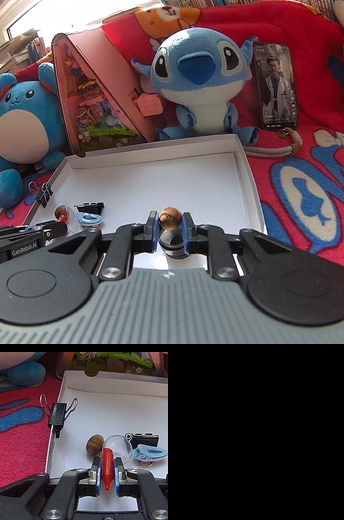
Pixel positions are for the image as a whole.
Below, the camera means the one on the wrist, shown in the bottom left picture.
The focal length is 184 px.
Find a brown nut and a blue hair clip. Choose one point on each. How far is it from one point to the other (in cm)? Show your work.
Brown nut: at (95, 446), depth ≈ 17.7 cm
Blue hair clip: at (150, 454), depth ≈ 18.1 cm
Difference across the image ≈ 5.6 cm
Depth difference = 18.1 - 17.7 = 0.4 cm
Distance = √(difference across the image² + depth difference²) = √(5.6² + 0.4²) = 5.6 cm
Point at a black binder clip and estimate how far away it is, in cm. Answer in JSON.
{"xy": [145, 439], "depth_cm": 19.1}
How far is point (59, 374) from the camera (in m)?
0.287
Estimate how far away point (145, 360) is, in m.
0.282
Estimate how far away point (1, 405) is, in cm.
22.2
